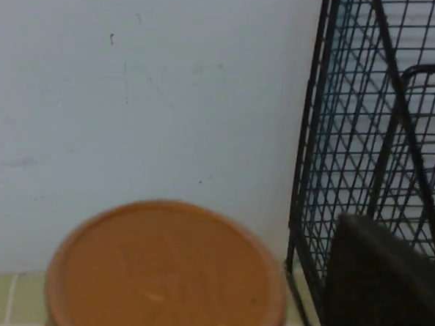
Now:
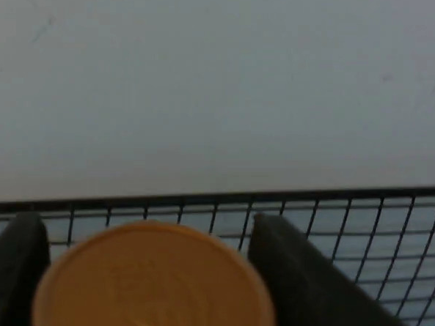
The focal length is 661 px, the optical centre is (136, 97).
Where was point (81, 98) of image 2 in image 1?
out of view
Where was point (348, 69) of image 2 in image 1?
out of view
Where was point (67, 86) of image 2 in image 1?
out of view
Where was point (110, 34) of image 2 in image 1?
out of view
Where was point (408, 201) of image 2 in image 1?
out of view
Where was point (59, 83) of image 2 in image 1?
out of view
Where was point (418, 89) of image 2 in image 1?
out of view
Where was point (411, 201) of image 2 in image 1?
out of view
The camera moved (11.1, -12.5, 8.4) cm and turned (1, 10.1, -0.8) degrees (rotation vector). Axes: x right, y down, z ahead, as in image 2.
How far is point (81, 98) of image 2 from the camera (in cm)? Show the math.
Same point in image 1: out of view, so can't triangulate
Depth by eye ~ 22.0 cm
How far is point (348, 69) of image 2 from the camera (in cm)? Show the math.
Same point in image 1: out of view, so can't triangulate
Depth by eye ~ 23.3 cm
